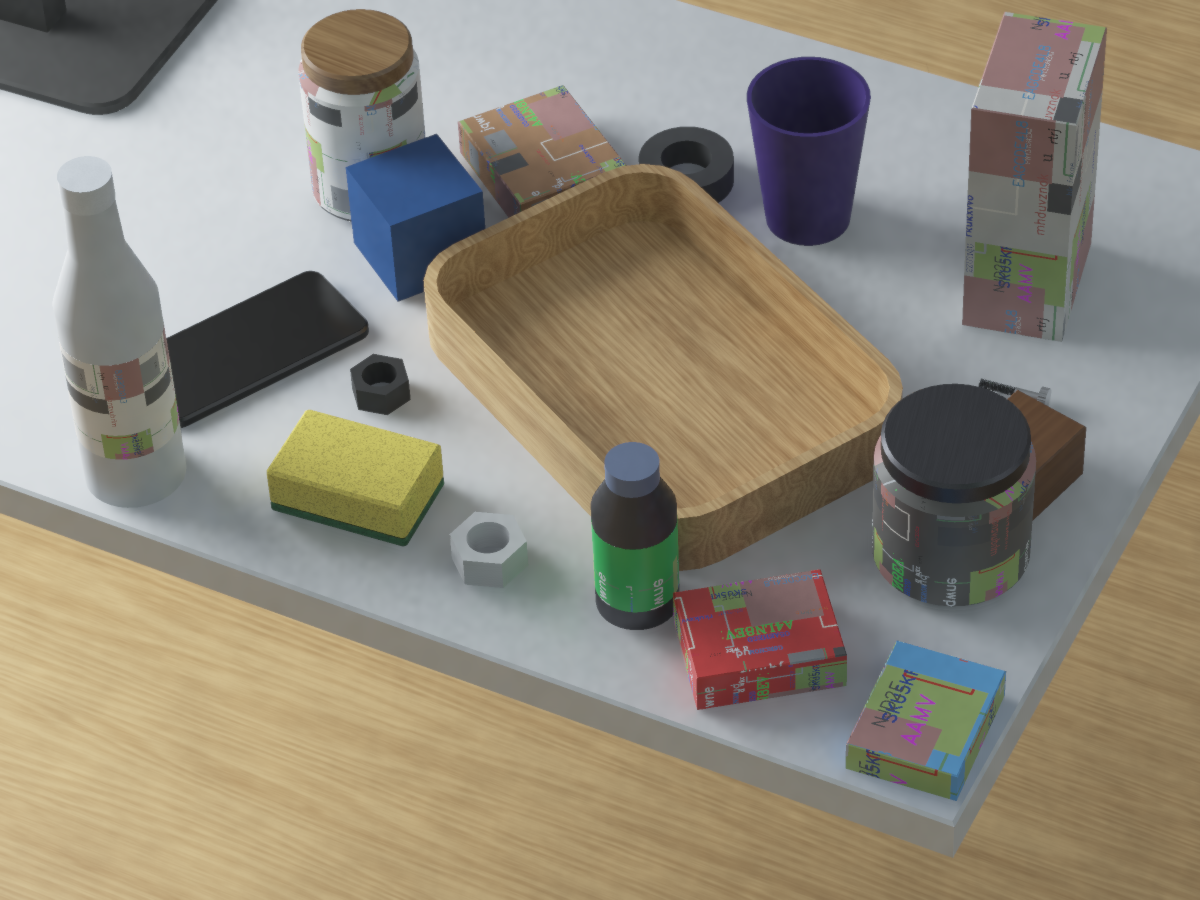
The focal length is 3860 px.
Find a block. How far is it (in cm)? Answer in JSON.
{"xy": [411, 210], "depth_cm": 232.8}
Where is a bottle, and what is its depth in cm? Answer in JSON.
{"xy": [114, 349], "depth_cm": 215.8}
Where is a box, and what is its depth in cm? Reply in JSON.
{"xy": [1032, 175], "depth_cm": 223.1}
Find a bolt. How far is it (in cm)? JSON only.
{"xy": [1010, 390], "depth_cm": 227.7}
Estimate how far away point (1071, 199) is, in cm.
223.6
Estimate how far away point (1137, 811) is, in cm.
294.0
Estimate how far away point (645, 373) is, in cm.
230.7
